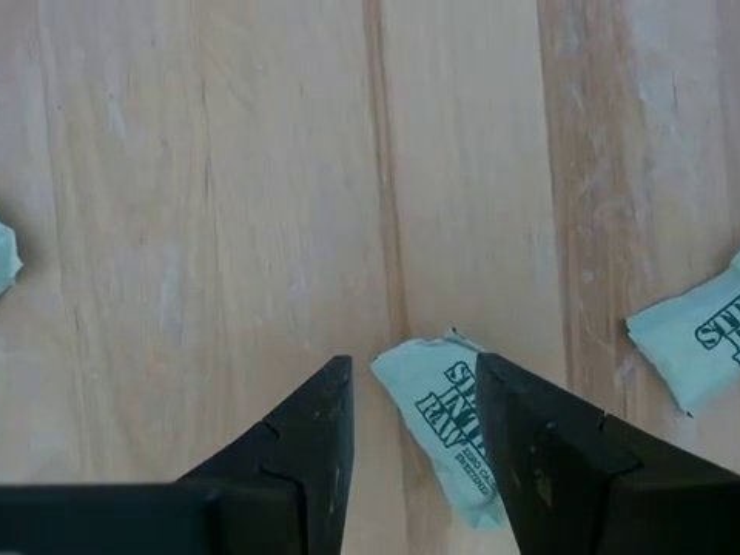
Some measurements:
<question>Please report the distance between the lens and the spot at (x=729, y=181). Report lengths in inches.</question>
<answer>Roughly 5.2 inches.</answer>
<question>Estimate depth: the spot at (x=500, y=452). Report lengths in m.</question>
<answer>Roughly 0.091 metres.</answer>
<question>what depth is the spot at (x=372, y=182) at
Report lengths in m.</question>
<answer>Roughly 0.135 metres.</answer>
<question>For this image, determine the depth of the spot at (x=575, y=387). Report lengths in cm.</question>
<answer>Roughly 13.3 centimetres.</answer>
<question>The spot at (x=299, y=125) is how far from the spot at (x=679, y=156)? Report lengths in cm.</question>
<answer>Roughly 10.1 centimetres.</answer>
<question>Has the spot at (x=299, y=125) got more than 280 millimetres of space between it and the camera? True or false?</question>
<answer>False.</answer>
